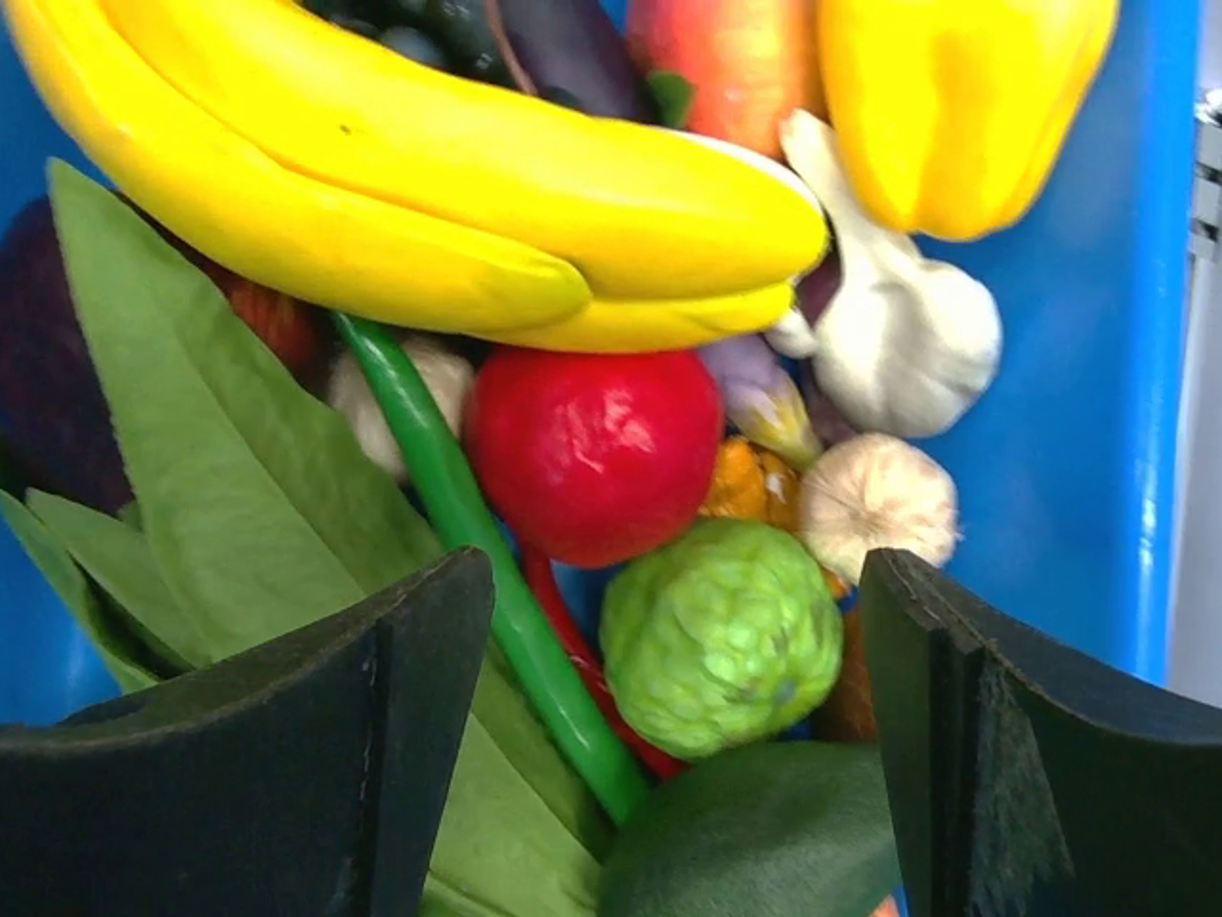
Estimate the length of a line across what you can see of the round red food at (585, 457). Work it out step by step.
Physical size ~ 6.6 cm
Endpoints: (467, 455), (714, 461)
Size in pixels = sqrt((714 - 467)**2 + (461 - 455)**2) = 247 px
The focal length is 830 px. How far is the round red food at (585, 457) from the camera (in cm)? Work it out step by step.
Distance from the camera = focal length * physical size / size in pixels = 830 * 6.6 / 247 = 22.2 cm
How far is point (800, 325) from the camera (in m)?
0.26
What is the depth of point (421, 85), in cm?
14.1
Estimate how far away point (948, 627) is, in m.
0.10
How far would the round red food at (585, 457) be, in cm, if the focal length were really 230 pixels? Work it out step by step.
Distance from the camera = focal length * physical size / size in pixels = 230 * 6.6 / 247 = 6.1 cm
